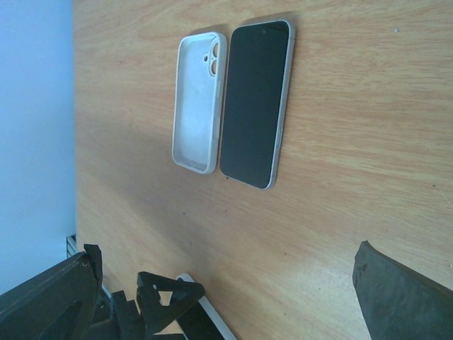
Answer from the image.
**What is the projected distance from the fingertips to the bare phone along the approach direction? Give it in cm.**
18.5 cm

**From this vantage point, how far off is the empty case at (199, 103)? Give it in cm.**
32.2 cm

**What's the planar correction from the current tool axis to the bare phone? Give it in cm.**
2.7 cm right and 1.4 cm up

**How big is the sideways gap from the hand to the empty case, and which way? Give it in cm.**
3.2 cm left

